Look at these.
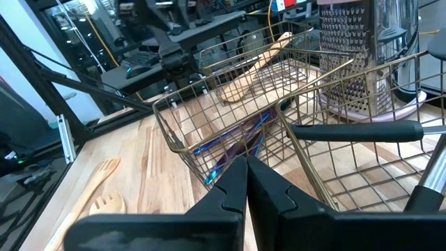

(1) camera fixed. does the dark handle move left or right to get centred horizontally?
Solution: left
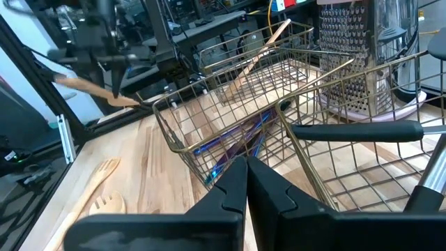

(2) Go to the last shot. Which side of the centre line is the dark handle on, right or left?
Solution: right
